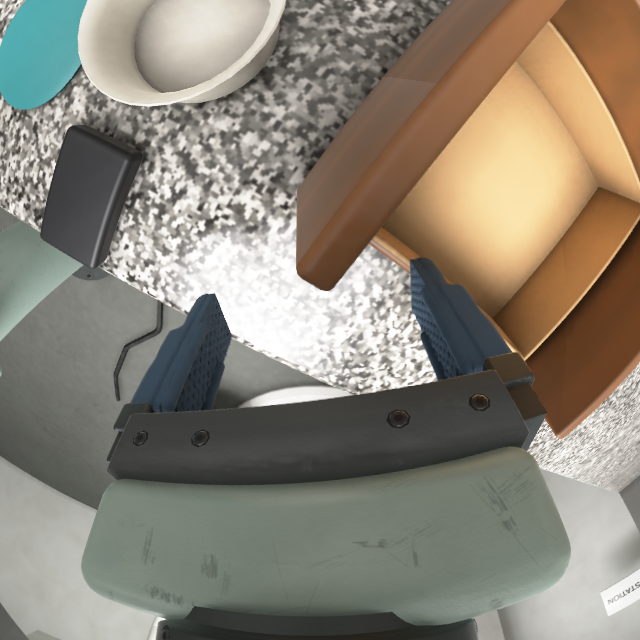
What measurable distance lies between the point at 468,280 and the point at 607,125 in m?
0.15

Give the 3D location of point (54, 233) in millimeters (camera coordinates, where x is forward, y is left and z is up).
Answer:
(161, 189, 62)

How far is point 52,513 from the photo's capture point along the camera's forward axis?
7.123 ft

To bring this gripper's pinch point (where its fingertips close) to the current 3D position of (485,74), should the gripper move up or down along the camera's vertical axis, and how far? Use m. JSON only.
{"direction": "up", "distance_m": 0.049}

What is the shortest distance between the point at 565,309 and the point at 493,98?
5.74 inches

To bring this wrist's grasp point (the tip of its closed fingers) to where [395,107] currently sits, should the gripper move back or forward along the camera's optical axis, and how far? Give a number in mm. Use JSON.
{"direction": "back", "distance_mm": 76}

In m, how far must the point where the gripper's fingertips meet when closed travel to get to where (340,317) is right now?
0.09

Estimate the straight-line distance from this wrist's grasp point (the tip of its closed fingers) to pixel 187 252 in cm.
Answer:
11.1

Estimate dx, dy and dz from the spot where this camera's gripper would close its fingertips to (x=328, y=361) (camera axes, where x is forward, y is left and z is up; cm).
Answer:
(11.3, -1.0, -4.5)

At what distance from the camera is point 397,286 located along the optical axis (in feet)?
0.76

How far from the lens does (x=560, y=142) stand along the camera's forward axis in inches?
5.89

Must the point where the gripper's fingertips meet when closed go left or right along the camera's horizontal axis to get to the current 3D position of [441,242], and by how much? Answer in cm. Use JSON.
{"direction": "right", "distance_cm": 8.2}

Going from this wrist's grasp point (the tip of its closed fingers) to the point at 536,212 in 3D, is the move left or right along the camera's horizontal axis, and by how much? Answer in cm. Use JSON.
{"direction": "right", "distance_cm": 15.8}

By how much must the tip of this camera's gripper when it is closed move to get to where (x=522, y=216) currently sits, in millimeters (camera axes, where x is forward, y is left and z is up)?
(28, -145, 63)

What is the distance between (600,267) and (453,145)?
5.15 inches

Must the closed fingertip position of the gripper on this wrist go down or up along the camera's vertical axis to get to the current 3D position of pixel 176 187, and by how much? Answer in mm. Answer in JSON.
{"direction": "up", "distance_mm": 77}

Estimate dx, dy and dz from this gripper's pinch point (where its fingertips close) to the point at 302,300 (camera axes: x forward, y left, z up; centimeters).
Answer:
(7.9, 1.0, 0.4)

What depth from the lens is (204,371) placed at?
12.5 centimetres

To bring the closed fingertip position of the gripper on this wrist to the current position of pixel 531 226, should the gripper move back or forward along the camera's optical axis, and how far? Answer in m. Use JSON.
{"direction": "forward", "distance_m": 0.032}

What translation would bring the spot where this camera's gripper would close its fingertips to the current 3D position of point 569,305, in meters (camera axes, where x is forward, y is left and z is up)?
(0.014, -0.173, 0.000)
